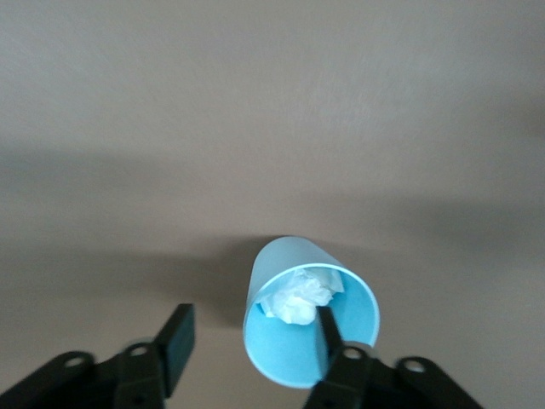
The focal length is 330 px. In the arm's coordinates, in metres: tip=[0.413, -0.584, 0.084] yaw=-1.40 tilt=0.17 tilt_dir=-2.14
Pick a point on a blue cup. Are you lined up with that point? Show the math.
Blue cup: pixel (281, 348)
Spot straight below the gripper: (251, 307)
Gap right in the image ≈ 0.017 m
Gap up in the image ≈ -0.030 m
Image right, in the arm's axes = (cos(yaw), sin(yaw)) = (cos(-1.40), sin(-1.40)) = (0.170, -0.985)
Image up, in the arm's axes = (-sin(yaw), cos(yaw)) = (0.985, 0.170)
Move = gap right · image right + gap up · image up = 0.017 · (0.170, -0.985) + (-0.030) · (0.985, 0.170) = (-0.027, -0.022) m
Target = tip + move = (0.413, -0.584) + (-0.027, -0.022) = (0.386, -0.606) m
Distance to move = √((-0.027)² + (-0.022)²) = 0.035 m
Lined up (within 0.02 m)? 0.035 ≥ 0.02, so no
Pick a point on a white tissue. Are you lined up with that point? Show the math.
White tissue: pixel (311, 287)
Spot straight below the gripper: (251, 307)
Gap right in the image ≈ 0.040 m
Gap up in the image ≈ 0.000 m
Image right, in the arm's axes = (cos(yaw), sin(yaw)) = (cos(-1.40), sin(-1.40)) = (0.170, -0.985)
Image up, in the arm's axes = (-sin(yaw), cos(yaw)) = (0.985, 0.170)
Move = gap right · image right + gap up · image up = 0.040 · (0.170, -0.985) + 0.000 · (0.985, 0.170) = (0.007, -0.039) m
Target = tip + move = (0.413, -0.584) + (0.007, -0.039) = (0.420, -0.623) m
Distance to move = √(0.007² + (-0.039)²) = 0.040 m
Lined up (within 0.02 m)? 0.040 ≥ 0.02, so no
